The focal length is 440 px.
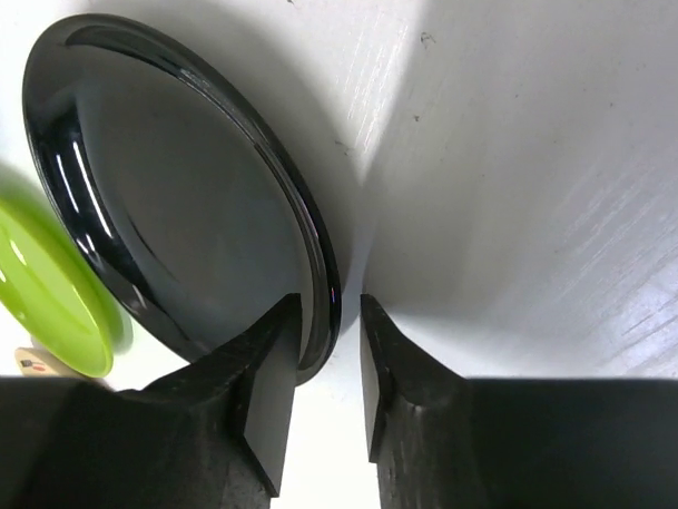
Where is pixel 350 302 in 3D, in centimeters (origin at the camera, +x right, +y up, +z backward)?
(0.4, -1.7, -15.6)

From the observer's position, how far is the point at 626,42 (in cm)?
7.9

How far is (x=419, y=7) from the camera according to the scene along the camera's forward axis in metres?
0.094

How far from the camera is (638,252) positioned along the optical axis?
0.317ft

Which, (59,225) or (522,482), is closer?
(522,482)

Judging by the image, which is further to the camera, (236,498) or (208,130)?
(208,130)

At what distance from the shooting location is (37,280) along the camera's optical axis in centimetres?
31.2

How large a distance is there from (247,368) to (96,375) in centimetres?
28.3

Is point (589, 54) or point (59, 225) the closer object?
point (589, 54)

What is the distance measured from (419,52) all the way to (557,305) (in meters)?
0.073

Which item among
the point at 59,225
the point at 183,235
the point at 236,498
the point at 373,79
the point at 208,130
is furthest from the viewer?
the point at 59,225

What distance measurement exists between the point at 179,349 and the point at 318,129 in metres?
0.131

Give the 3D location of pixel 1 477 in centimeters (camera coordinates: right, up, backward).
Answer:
(-2.3, -1.5, -3.0)

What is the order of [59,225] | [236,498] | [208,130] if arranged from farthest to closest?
[59,225]
[208,130]
[236,498]

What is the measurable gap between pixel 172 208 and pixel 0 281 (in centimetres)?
25.0

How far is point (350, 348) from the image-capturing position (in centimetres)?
17.0

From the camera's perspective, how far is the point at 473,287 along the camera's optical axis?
0.125m

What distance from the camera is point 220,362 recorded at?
0.088 meters

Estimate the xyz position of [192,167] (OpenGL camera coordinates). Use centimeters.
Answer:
(-5.0, 3.0, -15.0)

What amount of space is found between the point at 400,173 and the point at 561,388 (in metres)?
0.091

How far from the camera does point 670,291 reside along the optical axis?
97 millimetres

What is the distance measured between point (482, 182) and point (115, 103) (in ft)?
0.412

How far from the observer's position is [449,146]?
0.107 meters
